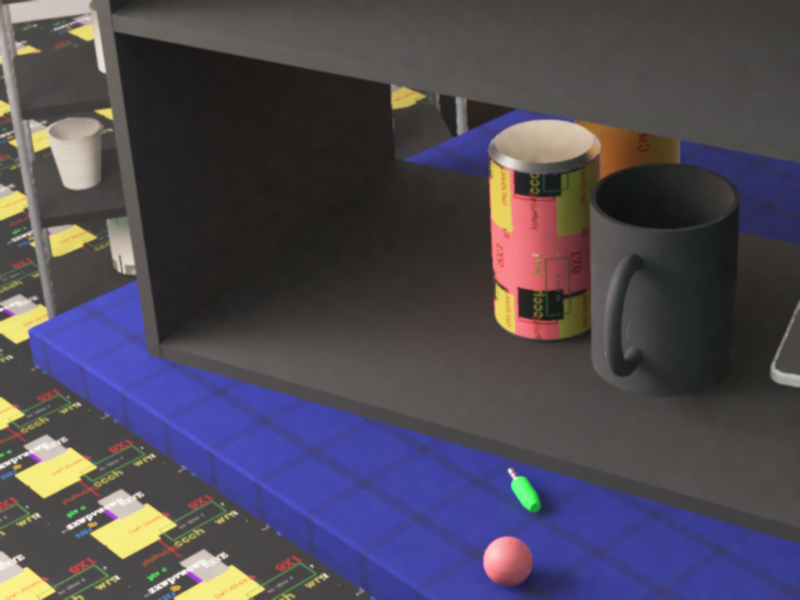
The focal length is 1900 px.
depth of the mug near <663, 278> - 105.8 cm
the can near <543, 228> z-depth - 111.1 cm
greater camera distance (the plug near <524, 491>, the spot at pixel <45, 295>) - The spot at pixel <45, 295>
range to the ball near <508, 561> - 96.0 cm
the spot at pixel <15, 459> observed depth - 227.4 cm
